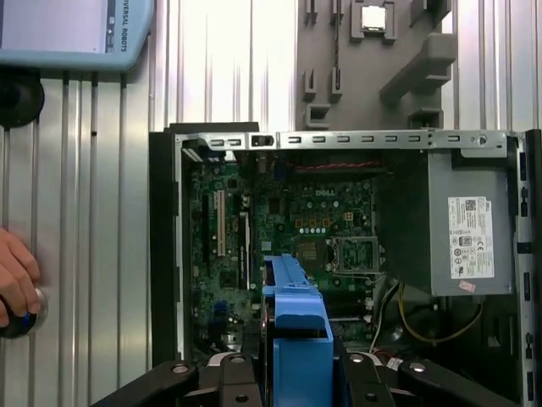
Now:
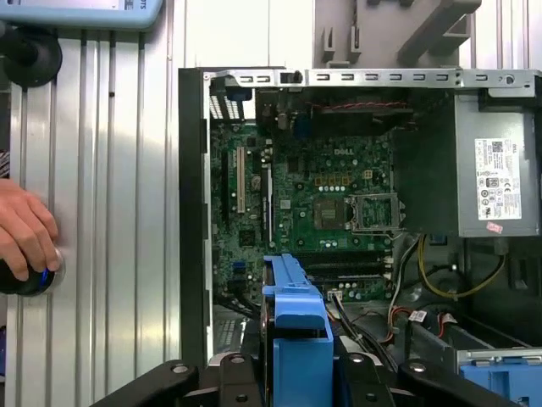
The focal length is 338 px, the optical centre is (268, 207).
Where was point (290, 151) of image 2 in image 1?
[272, 192]
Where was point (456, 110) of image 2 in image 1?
[430, 169]
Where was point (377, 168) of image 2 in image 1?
[358, 209]
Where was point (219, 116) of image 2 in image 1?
[199, 160]
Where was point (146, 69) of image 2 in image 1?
[128, 108]
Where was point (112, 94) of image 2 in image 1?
[94, 133]
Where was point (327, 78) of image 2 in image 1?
[298, 140]
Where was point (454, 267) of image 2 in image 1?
[435, 307]
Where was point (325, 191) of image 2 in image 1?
[306, 233]
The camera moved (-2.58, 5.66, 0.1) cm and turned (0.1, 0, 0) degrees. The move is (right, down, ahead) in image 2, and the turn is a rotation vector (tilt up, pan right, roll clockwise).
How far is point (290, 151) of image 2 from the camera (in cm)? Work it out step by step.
In image 1: (272, 192)
Lens distortion: small
With the camera's turn undone = (272, 192) rotated by (-0.1, 0, 0) degrees = (272, 193)
Parallax in y = 193 - 151 = 42 px
Pixels from centre = 193 - 207 = -14 px
Depth = (focal length * move down - pixels from centre * move ahead) / parallax = (338 * 5.66 - (-14) * 0.1) / 42 = (1913.08 - (-1.4)) / 42 = 1914.48 / 42 = 45.6 cm
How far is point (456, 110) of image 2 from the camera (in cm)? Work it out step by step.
In image 1: (430, 169)
Lens distortion: small
With the camera's turn undone = (430, 169) rotated by (-0.1, 0, 0) degrees = (430, 170)
Parallax in y = 170 - 110 = 60 px
Pixels from centre = 170 - 207 = -37 px
Depth = (focal length * move down - pixels from centre * move ahead) / parallax = (338 * 5.66 - (-37) * 0.1) / 60 = (1913.08 - (-3.7)) / 60 = 1916.78 / 60 = 31.9 cm
